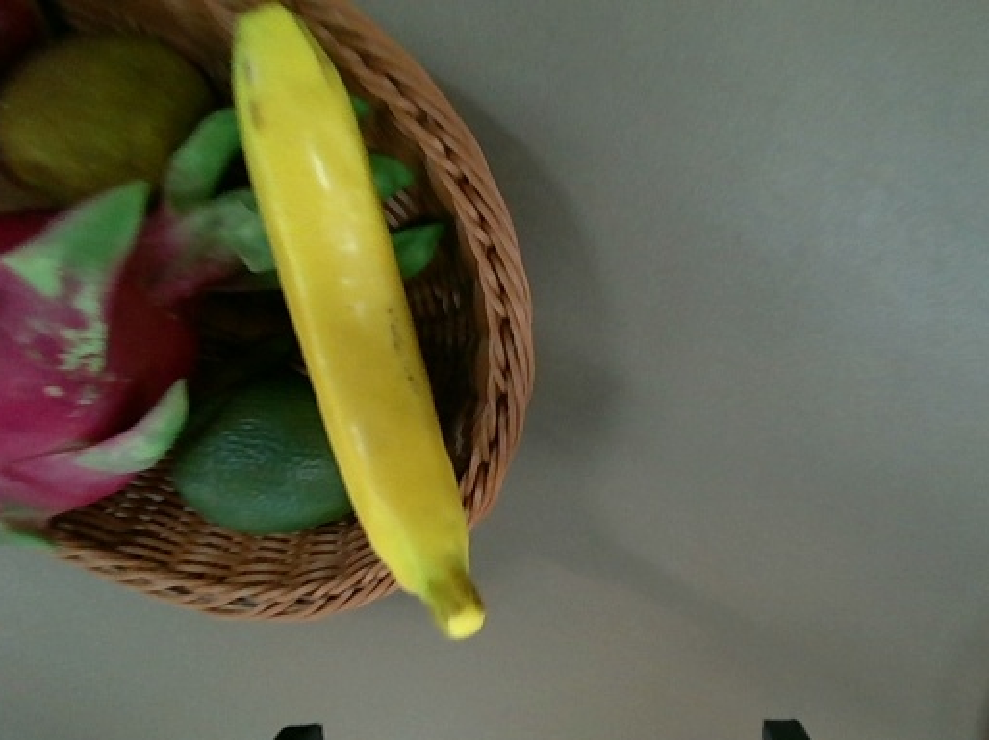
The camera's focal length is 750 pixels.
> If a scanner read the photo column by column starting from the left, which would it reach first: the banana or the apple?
The apple.
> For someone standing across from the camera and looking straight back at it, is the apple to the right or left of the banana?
Right.
